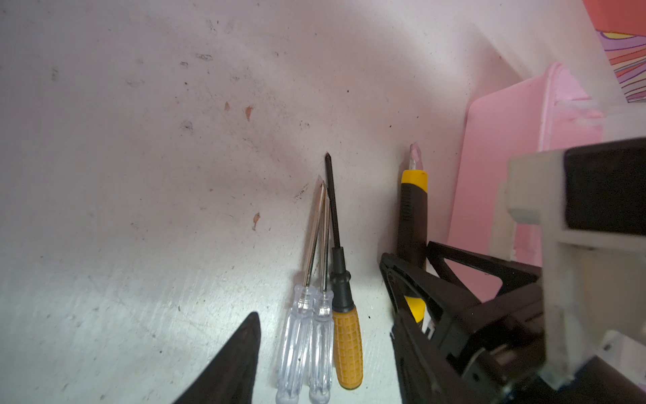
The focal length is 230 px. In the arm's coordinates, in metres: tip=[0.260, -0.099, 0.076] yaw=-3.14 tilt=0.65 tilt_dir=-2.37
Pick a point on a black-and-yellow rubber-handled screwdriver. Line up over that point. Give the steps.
Black-and-yellow rubber-handled screwdriver: at (348, 351)
Spot straight below the gripper: (274, 275)
Offset right in the picture: about 0.048 m
Offset up in the picture: about -0.054 m
Picture right, in the arm's axes = (cos(yaw), sin(yaw)) = (cos(-3.14), sin(-3.14)) = (-1.000, -0.002)
Picture up, in the arm's axes = (-sin(yaw), cos(yaw)) = (0.002, -1.000)
Move = offset right * picture right + offset up * picture up = 0.048 * (-1.000, -0.002) + (-0.054) * (0.002, -1.000) = (-0.048, 0.054) m
Goal = tip + move = (0.260, -0.099) + (-0.048, 0.054) = (0.212, -0.045) m
Length of the move = sqrt((-0.048)^2 + 0.054^2) = 0.072 m
Lined up already (within 0.02 m)? 0.072 >= 0.02, so no
